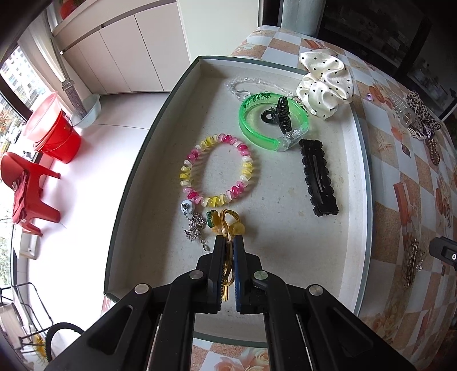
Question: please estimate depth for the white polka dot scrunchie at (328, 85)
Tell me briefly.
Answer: That's 133 millimetres.

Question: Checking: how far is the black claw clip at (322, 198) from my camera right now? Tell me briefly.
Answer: It's roughly 148 millimetres from the lens.

